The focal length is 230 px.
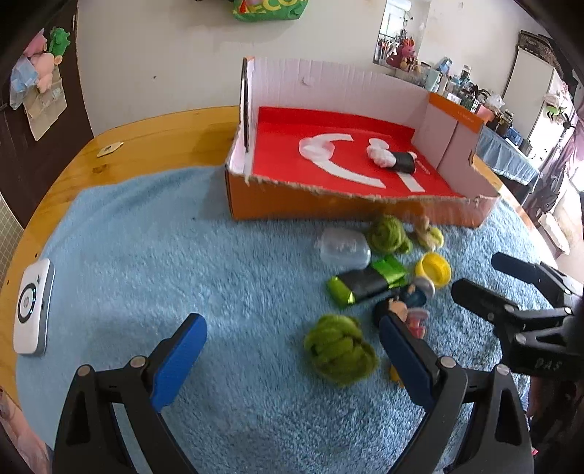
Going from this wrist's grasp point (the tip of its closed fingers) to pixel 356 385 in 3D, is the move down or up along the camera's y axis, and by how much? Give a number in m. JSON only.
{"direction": "down", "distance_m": 0.043}

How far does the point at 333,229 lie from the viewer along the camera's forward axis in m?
0.16

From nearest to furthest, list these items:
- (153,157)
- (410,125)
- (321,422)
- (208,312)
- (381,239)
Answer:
(321,422) < (208,312) < (381,239) < (153,157) < (410,125)

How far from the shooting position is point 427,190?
223 millimetres

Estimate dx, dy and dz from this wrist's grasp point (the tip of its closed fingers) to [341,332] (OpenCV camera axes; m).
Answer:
(0.025, 0.005, -0.025)

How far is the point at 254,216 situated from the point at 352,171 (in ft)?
0.41

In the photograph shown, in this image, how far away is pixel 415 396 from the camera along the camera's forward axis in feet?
0.21

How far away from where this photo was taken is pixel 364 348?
0.346ft

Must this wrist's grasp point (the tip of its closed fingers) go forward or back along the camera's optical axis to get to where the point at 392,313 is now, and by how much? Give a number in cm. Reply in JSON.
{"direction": "back", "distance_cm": 2.8}

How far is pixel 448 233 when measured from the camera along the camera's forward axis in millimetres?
193

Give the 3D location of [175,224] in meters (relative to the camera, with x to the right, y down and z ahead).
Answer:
(-0.097, -0.024, 0.167)

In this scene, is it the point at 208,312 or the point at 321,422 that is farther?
the point at 208,312

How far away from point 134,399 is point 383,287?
148 millimetres

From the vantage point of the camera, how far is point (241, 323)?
12.7 cm

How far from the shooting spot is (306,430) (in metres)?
0.09

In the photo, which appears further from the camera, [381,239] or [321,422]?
[381,239]

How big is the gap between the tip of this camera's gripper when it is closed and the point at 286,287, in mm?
19

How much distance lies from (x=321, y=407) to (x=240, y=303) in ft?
0.26

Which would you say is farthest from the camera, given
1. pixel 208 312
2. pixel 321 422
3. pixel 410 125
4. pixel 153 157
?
pixel 410 125

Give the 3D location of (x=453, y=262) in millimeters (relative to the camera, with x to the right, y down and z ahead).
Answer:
(151, 9, 172)

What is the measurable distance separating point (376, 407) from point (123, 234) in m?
0.23

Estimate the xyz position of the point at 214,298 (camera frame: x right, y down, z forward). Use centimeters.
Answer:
(-5.0, 2.9, 13.5)

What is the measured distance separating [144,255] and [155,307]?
0.05 m

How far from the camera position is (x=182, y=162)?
231mm

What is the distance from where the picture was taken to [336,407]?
10.3cm

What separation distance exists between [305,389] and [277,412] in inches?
0.82

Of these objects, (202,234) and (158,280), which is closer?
(158,280)
